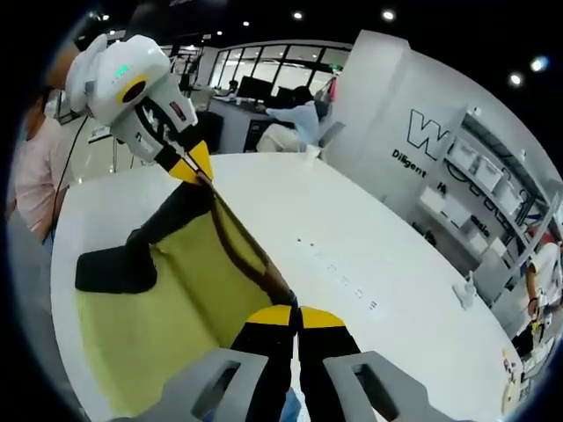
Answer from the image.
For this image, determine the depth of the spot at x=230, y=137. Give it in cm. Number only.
208.8

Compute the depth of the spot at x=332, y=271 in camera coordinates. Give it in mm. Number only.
390

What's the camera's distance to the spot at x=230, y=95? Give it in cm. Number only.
214.0

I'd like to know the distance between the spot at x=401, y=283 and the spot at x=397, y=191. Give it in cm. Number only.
213.8

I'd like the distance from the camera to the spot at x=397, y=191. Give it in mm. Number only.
2180

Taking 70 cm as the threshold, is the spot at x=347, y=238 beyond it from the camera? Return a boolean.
false

